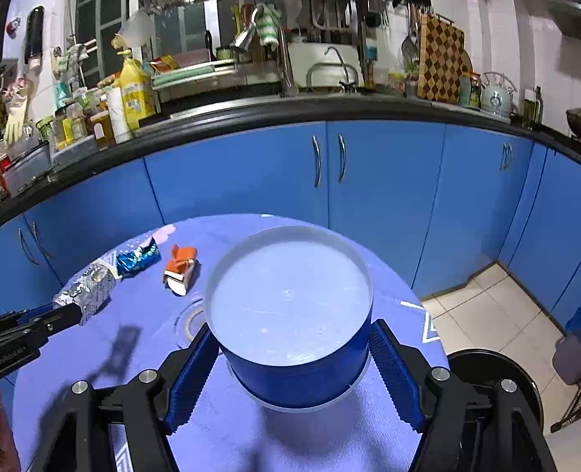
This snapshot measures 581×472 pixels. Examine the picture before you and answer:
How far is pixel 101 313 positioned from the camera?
0.909 ft

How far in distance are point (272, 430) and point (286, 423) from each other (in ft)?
0.042

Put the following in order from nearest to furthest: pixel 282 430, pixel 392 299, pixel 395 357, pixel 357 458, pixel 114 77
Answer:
pixel 395 357 → pixel 357 458 → pixel 282 430 → pixel 392 299 → pixel 114 77

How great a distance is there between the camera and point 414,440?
5.54 inches

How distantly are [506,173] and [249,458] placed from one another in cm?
113.2

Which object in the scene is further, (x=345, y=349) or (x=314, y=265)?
(x=314, y=265)

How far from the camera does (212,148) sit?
454mm

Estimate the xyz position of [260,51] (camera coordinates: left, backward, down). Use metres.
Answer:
(0.116, -0.787, -0.706)

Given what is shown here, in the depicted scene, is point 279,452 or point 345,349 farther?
point 279,452

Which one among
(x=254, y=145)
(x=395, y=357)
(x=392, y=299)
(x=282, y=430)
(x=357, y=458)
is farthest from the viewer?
(x=254, y=145)

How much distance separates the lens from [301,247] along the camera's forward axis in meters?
0.118

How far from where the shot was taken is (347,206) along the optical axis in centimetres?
61.6

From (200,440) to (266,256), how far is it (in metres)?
0.178

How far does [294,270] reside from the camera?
0.359 feet

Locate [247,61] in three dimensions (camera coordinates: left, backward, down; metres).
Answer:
(0.161, -0.800, -0.668)

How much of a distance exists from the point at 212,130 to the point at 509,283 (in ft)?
4.885

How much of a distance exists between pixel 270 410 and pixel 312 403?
10.9 centimetres

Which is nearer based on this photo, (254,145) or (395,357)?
(395,357)

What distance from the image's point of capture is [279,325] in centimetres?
9.2

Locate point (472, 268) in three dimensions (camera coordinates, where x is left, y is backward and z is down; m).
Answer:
(-0.852, -0.979, 0.133)

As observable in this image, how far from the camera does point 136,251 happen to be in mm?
347

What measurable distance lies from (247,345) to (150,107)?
886mm

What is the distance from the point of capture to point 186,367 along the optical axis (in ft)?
0.257
